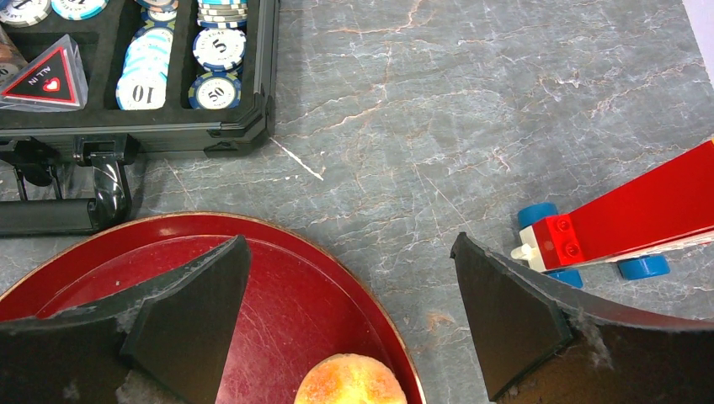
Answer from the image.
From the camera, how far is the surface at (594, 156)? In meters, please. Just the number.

0.300

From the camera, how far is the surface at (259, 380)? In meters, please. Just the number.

0.236

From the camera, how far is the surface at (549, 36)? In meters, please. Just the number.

0.343

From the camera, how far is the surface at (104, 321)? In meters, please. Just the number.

0.065

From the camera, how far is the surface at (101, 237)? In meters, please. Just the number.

0.242

